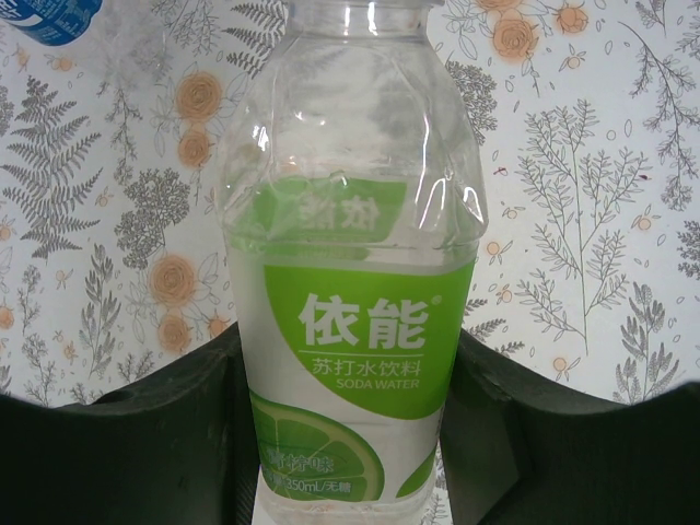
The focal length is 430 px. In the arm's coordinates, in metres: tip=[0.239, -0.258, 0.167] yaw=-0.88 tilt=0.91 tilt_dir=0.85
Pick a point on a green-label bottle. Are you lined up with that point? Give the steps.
Green-label bottle: at (350, 317)
Where the gripper would land if lowered vertically: (349, 317)
Offset right in the picture ≈ 0.013 m
Offset up in the picture ≈ 0.006 m
Picture right, in the arm's axes = (cos(yaw), sin(yaw)) = (cos(-0.88), sin(-0.88)) = (0.637, -0.771)
Picture up, in the arm's axes = (-sin(yaw), cos(yaw)) = (0.771, 0.637)
Move = offset right × picture right + offset up × picture up = 0.013 × (0.637, -0.771) + 0.006 × (0.771, 0.637) = (0.013, -0.006) m
Goal = tip + move = (0.239, -0.258) + (0.013, -0.006) = (0.252, -0.264) m
Distance to move = √(0.013² + (-0.006)²) = 0.014 m
Lined up (within 0.02 m)? 0.014 < 0.02, so yes
